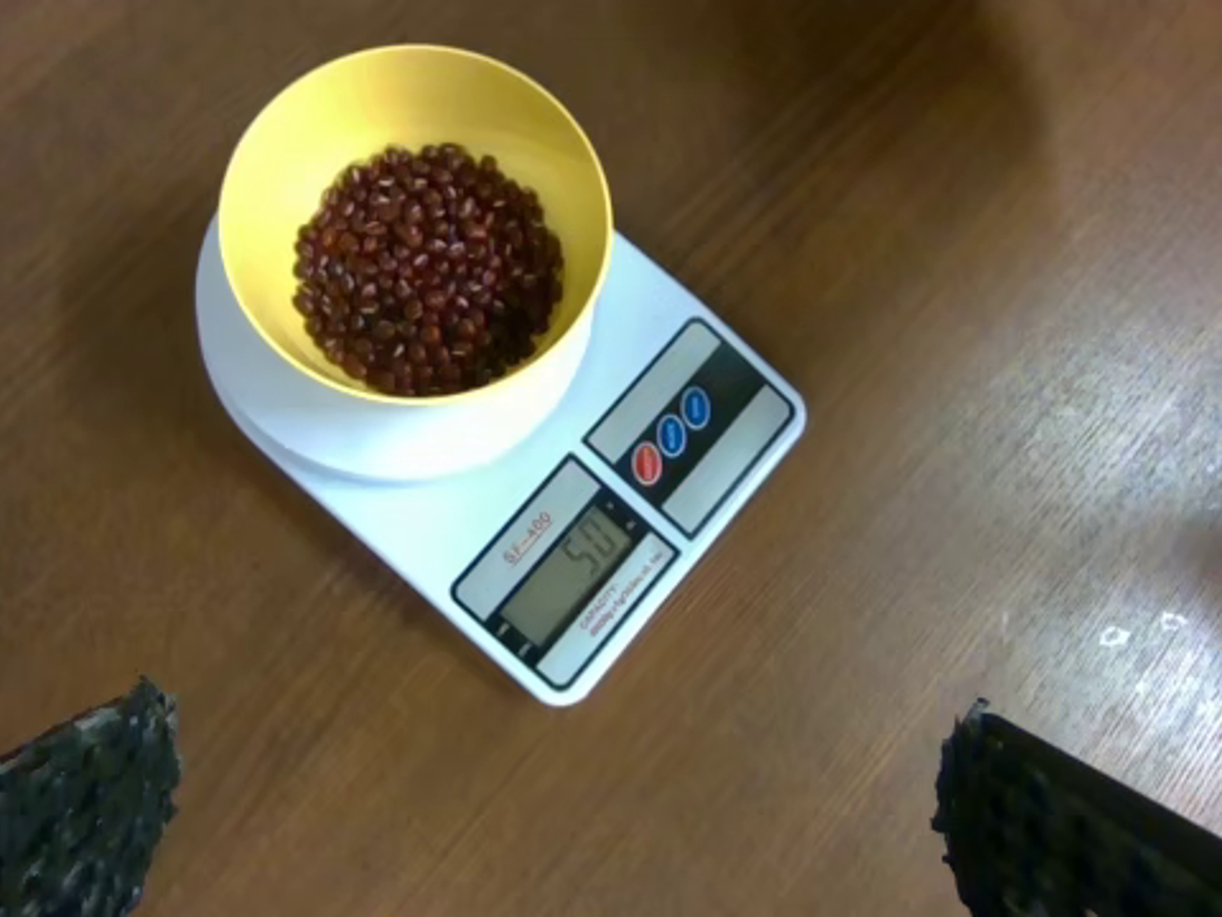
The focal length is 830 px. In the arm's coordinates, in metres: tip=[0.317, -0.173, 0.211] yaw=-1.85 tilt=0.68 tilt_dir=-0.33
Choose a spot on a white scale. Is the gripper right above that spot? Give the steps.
White scale: at (579, 500)
Going straight down, the gripper lands at: (543, 682)
Gap right in the picture ≈ 0.013 m
Gap up in the picture ≈ 0.065 m
Picture right, in the arm's axes = (cos(yaw), sin(yaw)) = (cos(-1.85), sin(-1.85)) = (-0.276, -0.961)
Picture up, in the arm's axes = (-sin(yaw), cos(yaw)) = (0.961, -0.276)
Move = gap right × picture right + gap up × picture up = 0.013 × (-0.276, -0.961) + 0.065 × (0.961, -0.276) = (0.059, -0.030) m
New position = tip + move = (0.317, -0.173) + (0.059, -0.030) = (0.376, -0.203) m
Length of the move = √(0.059² + (-0.030)²) = 0.066 m
Lined up (within 0.02 m)? 0.066 ≥ 0.02, so no
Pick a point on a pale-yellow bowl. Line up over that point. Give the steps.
Pale-yellow bowl: at (408, 92)
Going straight down, the gripper lands at: (543, 682)
Gap right in the picture ≈ -0.050 m
Gap up in the picture ≈ 0.195 m
Picture right, in the arm's axes = (cos(yaw), sin(yaw)) = (cos(-1.85), sin(-1.85)) = (-0.276, -0.961)
Picture up, in the arm's axes = (-sin(yaw), cos(yaw)) = (0.961, -0.276)
Move = gap right × picture right + gap up × picture up = -0.050 × (-0.276, -0.961) + 0.195 × (0.961, -0.276) = (0.201, -0.006) m
New position = tip + move = (0.317, -0.173) + (0.201, -0.006) = (0.518, -0.179) m
Length of the move = √(0.201² + (-0.006)²) = 0.201 m
Lined up before moving (within 0.02 m)? 0.201 ≥ 0.02, so no
